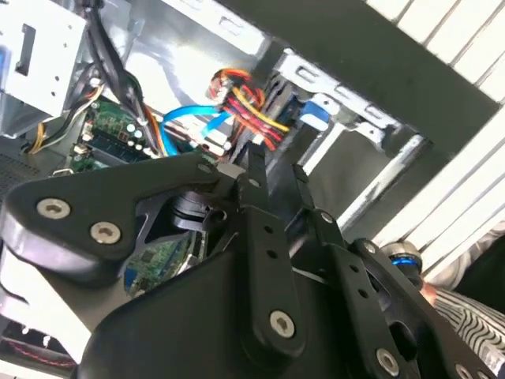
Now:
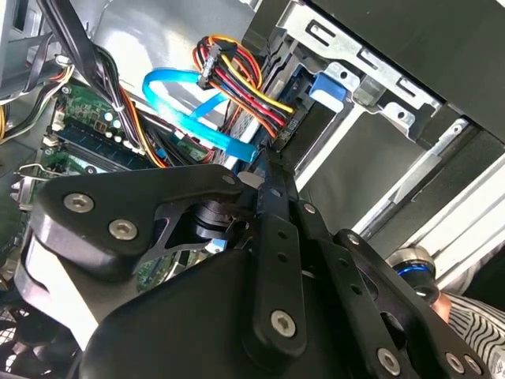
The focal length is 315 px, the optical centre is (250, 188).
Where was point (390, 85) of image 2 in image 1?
[361, 111]
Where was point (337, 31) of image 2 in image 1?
[319, 73]
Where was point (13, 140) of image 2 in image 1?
[47, 149]
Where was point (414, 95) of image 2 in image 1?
[379, 118]
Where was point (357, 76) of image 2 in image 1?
[337, 103]
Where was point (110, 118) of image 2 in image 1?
[132, 129]
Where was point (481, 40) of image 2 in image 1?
[425, 80]
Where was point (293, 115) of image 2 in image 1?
[288, 133]
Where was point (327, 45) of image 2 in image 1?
[312, 82]
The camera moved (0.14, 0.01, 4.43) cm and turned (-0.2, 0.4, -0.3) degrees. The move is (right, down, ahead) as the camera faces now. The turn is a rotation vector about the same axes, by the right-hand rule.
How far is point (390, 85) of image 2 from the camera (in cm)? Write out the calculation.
Same point in image 1: (361, 111)
Lens distortion: small
Without the rotation = (361, 111) rotated by (0.2, -0.4, 0.3) degrees = (359, 111)
Shift in x = 359 - 390 = -31 px
Pixels from centre = 359 - 250 = 109 px
Depth = (focal length · move right - pixels from centre · move ahead) / shift = (315 · 0.14 - 109 · 4.43) / (-31) = (44.1 - 482.87) / (-31) = -438.77 / (-31) = 14.2 cm
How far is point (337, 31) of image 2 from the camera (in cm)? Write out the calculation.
Same point in image 1: (319, 73)
Lens distortion: small
Without the rotation = (319, 73) rotated by (0.2, -0.4, 0.3) degrees = (317, 72)
Shift in y = 72 - 31 = 41 px
Pixels from centre = 72 - 188 = -116 px
Depth = (focal length · move down - pixels from centre · move ahead) / shift = (315 · 0.01 - (-116) · 4.43) / 41 = (3.15 - (-513.88)) / 41 = 517.03 / 41 = 12.6 cm
